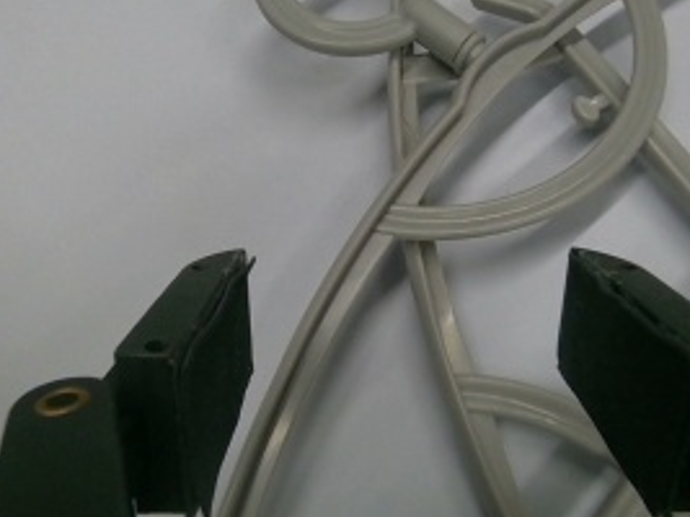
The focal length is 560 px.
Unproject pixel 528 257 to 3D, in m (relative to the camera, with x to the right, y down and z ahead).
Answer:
(0.054, 0.000, 0.165)

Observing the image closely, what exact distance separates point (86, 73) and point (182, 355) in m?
0.179

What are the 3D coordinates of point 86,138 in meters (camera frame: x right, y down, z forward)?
(-0.091, -0.042, 0.197)

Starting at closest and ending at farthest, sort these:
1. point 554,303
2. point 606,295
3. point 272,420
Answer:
point 606,295, point 272,420, point 554,303

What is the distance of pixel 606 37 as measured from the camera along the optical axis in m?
0.194

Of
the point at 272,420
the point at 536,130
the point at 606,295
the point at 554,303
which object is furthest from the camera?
the point at 536,130

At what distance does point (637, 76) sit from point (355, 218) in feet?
0.307

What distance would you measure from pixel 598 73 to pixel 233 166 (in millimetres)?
120

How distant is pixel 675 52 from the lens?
7.45 inches

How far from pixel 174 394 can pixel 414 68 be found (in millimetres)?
145

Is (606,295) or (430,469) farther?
(430,469)

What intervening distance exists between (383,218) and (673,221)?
8.8cm

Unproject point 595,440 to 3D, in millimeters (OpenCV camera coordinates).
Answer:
(63, 45, 139)

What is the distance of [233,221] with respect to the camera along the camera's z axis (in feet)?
0.587

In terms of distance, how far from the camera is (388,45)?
17.6 cm

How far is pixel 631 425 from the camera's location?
0.261 feet

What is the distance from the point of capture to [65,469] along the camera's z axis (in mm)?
55

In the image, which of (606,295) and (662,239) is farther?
(662,239)

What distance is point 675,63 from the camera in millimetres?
188

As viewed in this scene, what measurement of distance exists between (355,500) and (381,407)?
24 mm

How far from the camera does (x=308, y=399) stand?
6.03 inches

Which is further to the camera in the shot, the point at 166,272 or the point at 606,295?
the point at 166,272

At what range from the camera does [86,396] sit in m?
0.066
